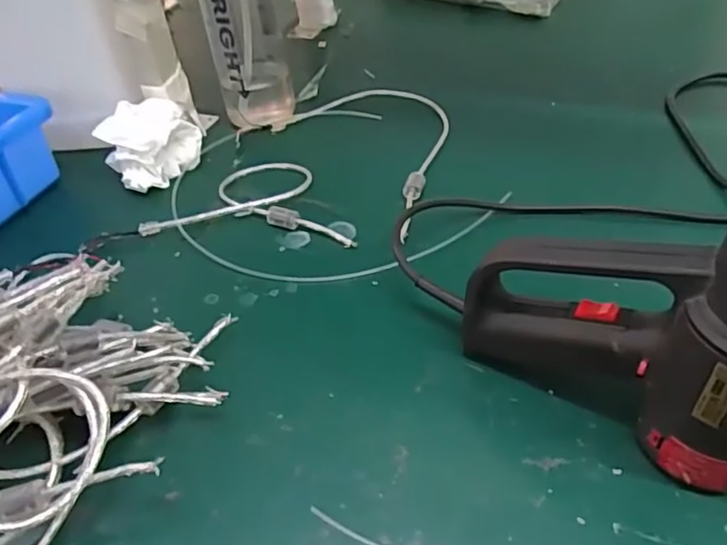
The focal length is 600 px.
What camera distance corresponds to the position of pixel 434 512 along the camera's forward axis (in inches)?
12.88

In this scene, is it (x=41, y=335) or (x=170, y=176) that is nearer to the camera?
(x=41, y=335)

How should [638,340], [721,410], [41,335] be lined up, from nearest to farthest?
1. [721,410]
2. [638,340]
3. [41,335]

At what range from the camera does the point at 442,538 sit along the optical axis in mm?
317

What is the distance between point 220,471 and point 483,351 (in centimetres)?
17.5

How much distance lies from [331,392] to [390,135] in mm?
309

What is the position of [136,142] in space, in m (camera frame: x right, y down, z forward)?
(-0.209, -0.120, 0.555)

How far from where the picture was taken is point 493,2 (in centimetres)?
80.6

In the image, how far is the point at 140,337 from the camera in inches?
15.32

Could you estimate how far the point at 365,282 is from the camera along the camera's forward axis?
1.511 ft

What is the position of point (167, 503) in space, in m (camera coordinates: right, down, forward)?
(-0.111, 0.130, 0.340)

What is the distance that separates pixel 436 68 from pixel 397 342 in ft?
1.38

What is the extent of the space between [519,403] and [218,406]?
7.46 inches

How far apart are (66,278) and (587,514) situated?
334mm

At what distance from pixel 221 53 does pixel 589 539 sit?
511mm

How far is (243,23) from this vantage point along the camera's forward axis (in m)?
0.59

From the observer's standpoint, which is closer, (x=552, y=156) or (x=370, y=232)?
(x=370, y=232)

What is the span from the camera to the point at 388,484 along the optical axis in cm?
34.1

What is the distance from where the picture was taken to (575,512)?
1.060 ft

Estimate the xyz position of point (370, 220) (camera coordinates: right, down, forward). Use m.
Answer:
(0.006, -0.044, 0.513)

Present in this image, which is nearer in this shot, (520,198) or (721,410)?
(721,410)

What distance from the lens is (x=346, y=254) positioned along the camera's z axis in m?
0.49

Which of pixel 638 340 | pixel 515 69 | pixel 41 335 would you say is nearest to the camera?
pixel 638 340
